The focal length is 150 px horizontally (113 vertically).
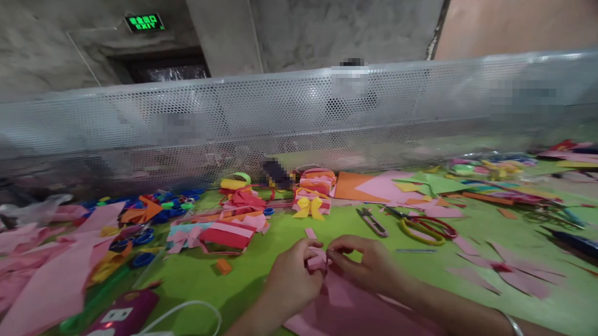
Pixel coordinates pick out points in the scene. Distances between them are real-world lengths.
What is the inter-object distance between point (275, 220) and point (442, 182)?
0.606m

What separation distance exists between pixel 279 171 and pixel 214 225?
1.120ft

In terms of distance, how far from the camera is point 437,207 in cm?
44.2

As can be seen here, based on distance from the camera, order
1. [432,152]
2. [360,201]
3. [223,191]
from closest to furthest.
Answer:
[360,201] → [223,191] → [432,152]

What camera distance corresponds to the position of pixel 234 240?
328 millimetres

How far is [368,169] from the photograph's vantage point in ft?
2.519

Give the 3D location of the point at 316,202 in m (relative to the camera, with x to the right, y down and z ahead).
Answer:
(0.049, 0.129, 0.439)

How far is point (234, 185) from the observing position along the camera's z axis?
1.882 ft

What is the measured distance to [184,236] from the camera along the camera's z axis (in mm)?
350

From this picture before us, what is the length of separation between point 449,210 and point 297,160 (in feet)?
1.835

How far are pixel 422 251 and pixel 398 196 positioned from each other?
23.7 cm

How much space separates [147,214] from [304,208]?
1.512 feet

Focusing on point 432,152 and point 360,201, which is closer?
point 360,201

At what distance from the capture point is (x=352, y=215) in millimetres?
428

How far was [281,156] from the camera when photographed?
29.04 inches

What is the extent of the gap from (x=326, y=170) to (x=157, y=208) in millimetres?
597

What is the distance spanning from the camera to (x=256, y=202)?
1.541 ft

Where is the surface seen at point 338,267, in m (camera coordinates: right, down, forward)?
(0.058, 0.195, 0.227)

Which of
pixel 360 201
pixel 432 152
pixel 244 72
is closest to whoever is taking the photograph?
pixel 360 201

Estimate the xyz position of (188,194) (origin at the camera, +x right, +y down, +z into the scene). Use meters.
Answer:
(-0.470, 0.150, 0.623)

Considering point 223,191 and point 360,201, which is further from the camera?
point 223,191

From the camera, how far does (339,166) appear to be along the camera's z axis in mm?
783
